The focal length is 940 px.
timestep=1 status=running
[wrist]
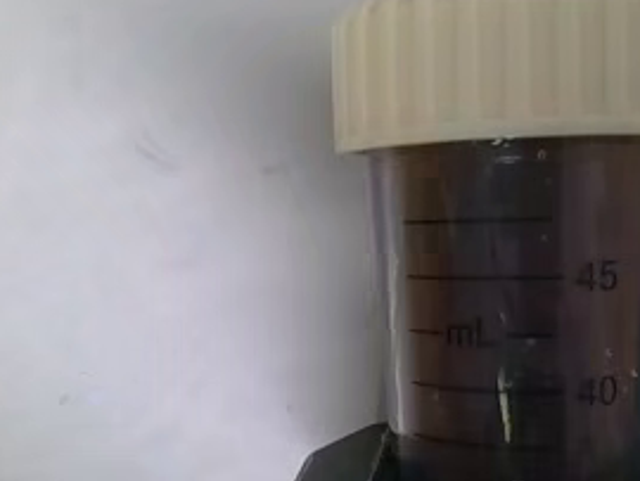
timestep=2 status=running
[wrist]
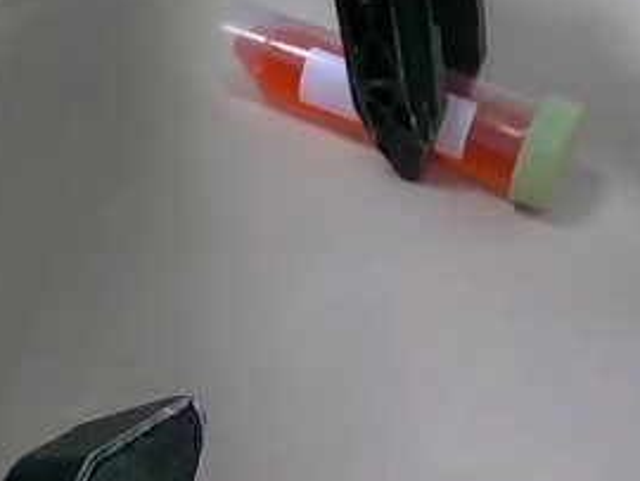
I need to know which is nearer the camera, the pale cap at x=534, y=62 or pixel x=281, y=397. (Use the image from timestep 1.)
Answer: the pale cap at x=534, y=62
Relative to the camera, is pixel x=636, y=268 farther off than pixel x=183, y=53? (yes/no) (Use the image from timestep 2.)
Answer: no
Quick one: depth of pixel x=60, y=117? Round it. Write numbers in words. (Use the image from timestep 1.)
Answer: ten centimetres
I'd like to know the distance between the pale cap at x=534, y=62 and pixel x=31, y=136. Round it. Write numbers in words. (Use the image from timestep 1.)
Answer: six centimetres
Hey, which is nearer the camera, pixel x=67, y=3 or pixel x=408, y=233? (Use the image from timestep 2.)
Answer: pixel x=408, y=233
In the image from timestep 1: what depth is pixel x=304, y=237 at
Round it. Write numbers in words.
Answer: ten centimetres
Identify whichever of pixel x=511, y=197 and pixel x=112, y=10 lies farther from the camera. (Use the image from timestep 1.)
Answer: pixel x=112, y=10
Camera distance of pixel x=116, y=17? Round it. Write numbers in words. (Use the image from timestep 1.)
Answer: ten centimetres
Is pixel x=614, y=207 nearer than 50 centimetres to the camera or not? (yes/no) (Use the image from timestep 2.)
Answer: yes
